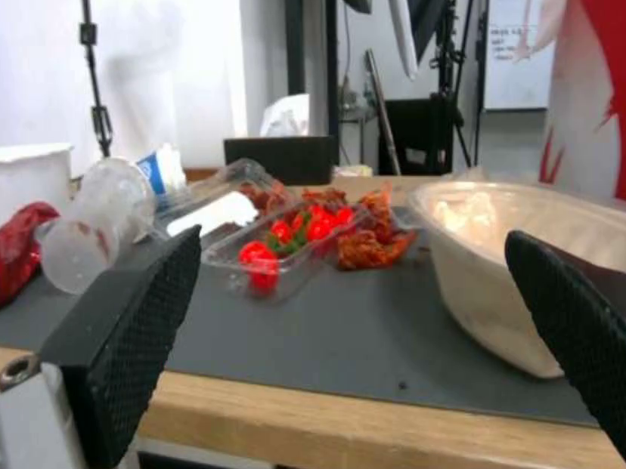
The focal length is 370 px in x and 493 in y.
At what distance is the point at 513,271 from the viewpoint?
4.60 inches

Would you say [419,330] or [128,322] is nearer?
[128,322]

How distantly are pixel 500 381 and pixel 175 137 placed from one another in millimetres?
890

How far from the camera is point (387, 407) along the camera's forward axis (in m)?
0.213

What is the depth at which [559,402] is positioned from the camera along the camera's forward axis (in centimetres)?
20.6

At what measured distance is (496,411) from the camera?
20.3cm

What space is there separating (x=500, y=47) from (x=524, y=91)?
259mm

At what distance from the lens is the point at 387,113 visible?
105.41 inches

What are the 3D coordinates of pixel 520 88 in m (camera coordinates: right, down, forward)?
(1.293, -0.683, 2.224)

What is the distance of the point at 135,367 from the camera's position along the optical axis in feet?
0.269

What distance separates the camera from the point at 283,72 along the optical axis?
1.097 meters

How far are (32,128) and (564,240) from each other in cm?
127.8

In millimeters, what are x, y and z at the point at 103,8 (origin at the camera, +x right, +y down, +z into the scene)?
(-525, -426, 912)

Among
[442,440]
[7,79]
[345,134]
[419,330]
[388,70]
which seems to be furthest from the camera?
[388,70]

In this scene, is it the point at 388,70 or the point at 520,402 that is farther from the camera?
the point at 388,70

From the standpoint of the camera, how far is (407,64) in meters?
1.221

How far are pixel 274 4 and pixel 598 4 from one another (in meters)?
0.850

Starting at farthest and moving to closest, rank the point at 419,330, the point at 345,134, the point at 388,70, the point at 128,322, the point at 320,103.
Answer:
the point at 388,70
the point at 345,134
the point at 320,103
the point at 419,330
the point at 128,322

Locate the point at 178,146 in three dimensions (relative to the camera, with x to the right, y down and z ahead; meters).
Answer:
(-0.348, -0.170, 0.947)

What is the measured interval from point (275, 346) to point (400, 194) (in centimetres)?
45.2

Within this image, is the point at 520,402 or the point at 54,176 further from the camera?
the point at 54,176

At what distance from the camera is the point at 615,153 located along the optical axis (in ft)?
1.003

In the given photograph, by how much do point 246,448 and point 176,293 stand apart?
13.7 centimetres
